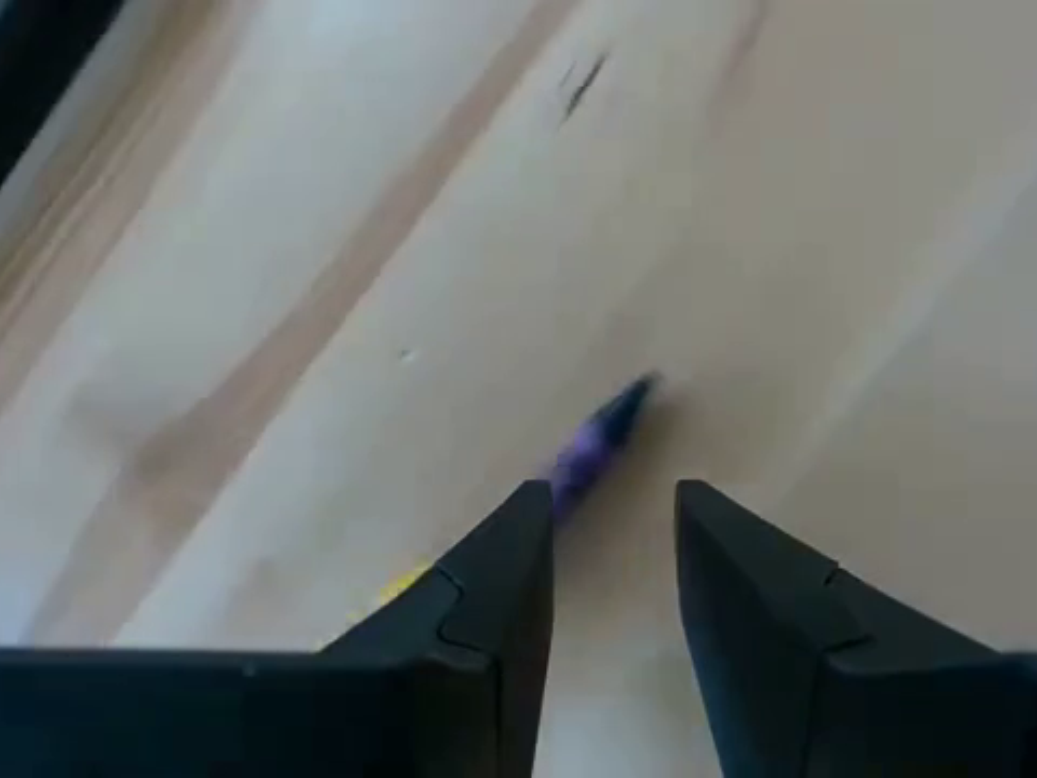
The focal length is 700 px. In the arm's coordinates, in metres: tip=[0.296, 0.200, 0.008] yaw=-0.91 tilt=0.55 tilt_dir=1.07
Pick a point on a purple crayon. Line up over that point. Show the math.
Purple crayon: at (601, 439)
Where the gripper would land: (637, 514)
Gap right in the image ≈ -0.006 m
Gap up in the image ≈ 0.014 m
Image right, in the arm's axes = (cos(yaw), sin(yaw)) = (cos(-0.91), sin(-0.91)) = (0.614, -0.790)
Image up, in the arm's axes = (-sin(yaw), cos(yaw)) = (0.790, 0.614)
Move = gap right * image right + gap up * image up = -0.006 * (0.614, -0.790) + 0.014 * (0.790, 0.614) = (0.007, 0.013) m
New position = tip + move = (0.296, 0.200) + (0.007, 0.013) = (0.303, 0.213) m
Distance to move = sqrt(0.007^2 + 0.013^2) = 0.015 m
Lined up already (within 0.02 m)? 0.015 < 0.02, so yes
